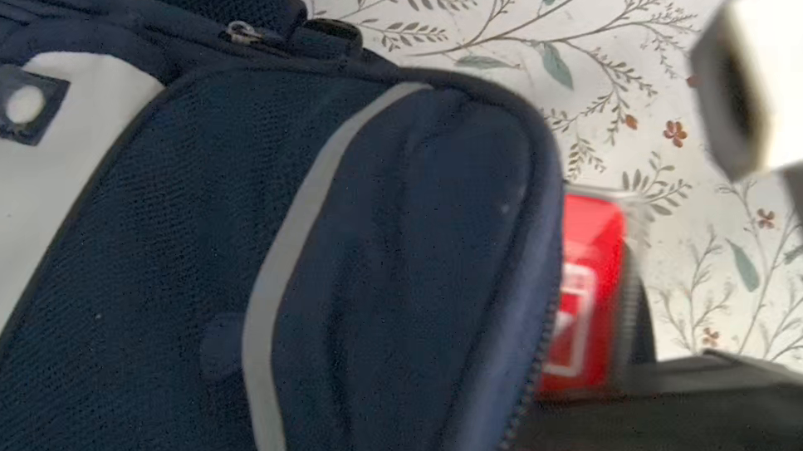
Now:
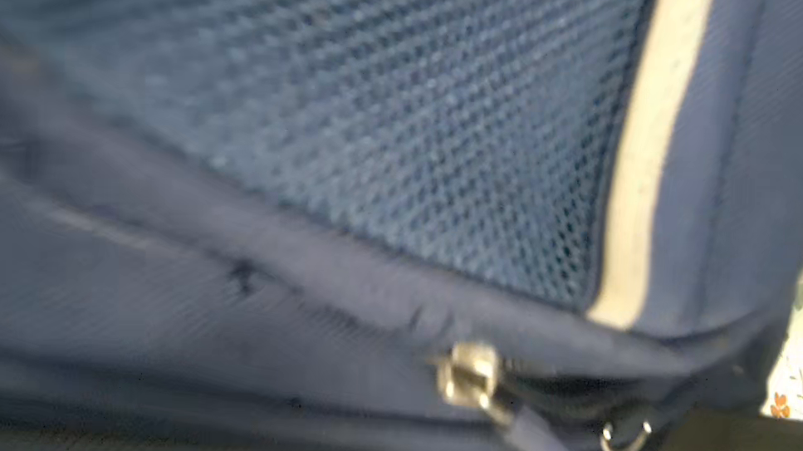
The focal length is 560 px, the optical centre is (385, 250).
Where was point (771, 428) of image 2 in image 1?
moved
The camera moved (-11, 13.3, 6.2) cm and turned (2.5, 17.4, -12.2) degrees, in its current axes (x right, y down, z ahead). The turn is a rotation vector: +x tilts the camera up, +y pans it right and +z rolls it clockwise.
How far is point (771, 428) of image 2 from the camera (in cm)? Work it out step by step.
Same point in image 1: it moved, so can't triangulate
Estimated depth ≈ 11.8 cm
